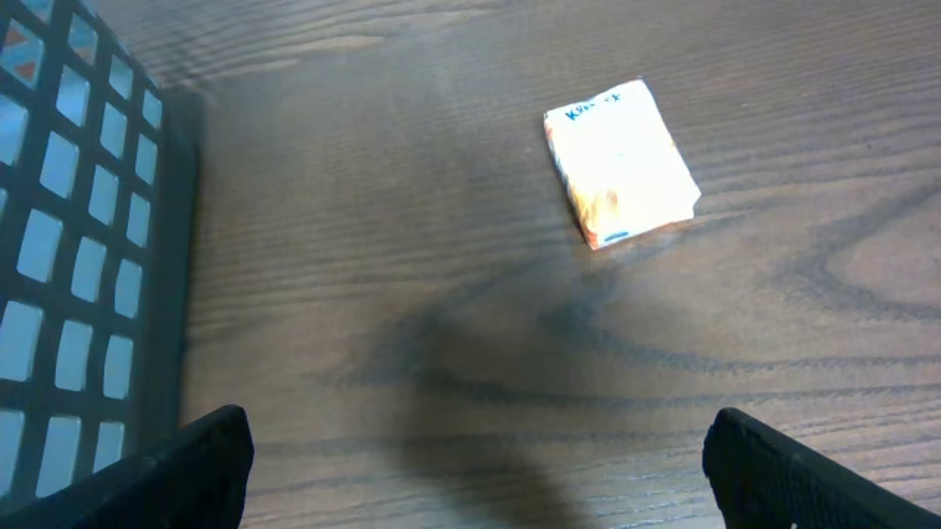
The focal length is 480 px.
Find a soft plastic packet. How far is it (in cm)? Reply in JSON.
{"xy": [635, 193], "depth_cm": 22.4}
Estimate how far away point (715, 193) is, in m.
0.242
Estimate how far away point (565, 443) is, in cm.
21.2
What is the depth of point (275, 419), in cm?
23.8
